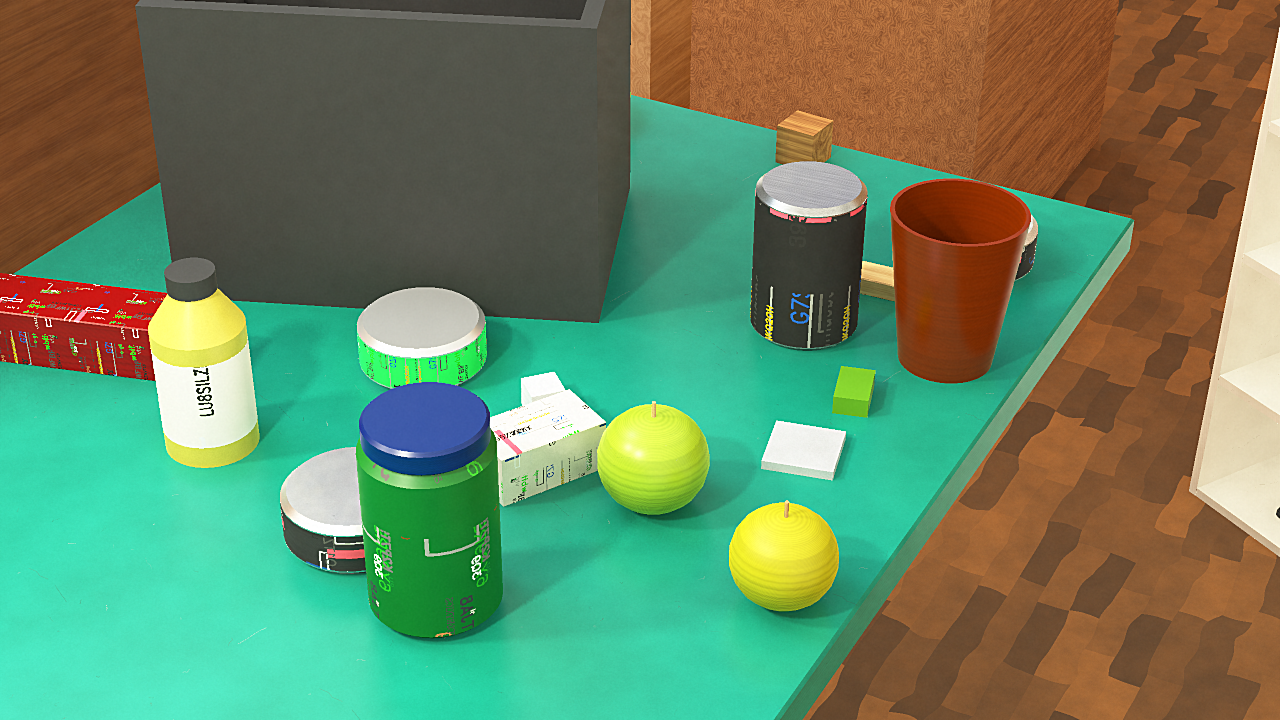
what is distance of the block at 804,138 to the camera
It's 156cm away.
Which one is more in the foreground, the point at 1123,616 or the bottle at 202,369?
The closer one is the bottle at 202,369.
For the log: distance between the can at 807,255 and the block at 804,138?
~27cm
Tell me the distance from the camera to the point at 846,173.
Its depth is about 133cm.
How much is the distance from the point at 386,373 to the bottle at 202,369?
Looks like 14cm.
